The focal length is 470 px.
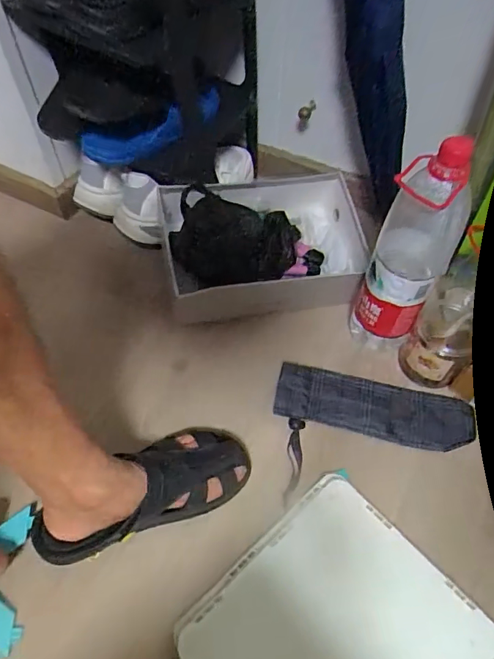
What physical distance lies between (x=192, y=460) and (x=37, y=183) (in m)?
0.547

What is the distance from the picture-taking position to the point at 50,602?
19.91 inches

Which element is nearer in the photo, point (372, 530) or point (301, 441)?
point (372, 530)

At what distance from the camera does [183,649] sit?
47.1 cm

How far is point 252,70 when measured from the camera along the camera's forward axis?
712 millimetres

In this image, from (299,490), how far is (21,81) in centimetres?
66.9

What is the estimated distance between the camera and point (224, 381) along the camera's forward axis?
0.650 m

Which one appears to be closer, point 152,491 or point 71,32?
point 152,491

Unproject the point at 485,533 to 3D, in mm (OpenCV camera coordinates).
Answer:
(266, 228, 526)

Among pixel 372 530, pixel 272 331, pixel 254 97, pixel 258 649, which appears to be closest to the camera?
pixel 258 649

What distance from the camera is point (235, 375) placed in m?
0.653

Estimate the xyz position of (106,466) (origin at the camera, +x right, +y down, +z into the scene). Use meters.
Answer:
(-0.139, 0.136, 0.465)

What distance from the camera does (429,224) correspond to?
56.8 cm

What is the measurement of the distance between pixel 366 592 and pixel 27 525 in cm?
38.6

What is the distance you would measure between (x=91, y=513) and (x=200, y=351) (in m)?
0.265

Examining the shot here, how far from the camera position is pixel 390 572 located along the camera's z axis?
20.36 inches

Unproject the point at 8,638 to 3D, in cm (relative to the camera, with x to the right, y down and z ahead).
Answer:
(-24.5, 31.7, 48.3)

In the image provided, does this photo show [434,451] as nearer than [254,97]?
Yes

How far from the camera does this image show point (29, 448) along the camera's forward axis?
0.398m

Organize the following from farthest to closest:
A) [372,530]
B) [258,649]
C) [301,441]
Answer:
[301,441] > [372,530] > [258,649]

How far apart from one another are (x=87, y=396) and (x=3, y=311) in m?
0.308

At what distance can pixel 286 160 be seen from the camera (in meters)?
0.853

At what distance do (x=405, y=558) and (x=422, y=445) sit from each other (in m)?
0.136
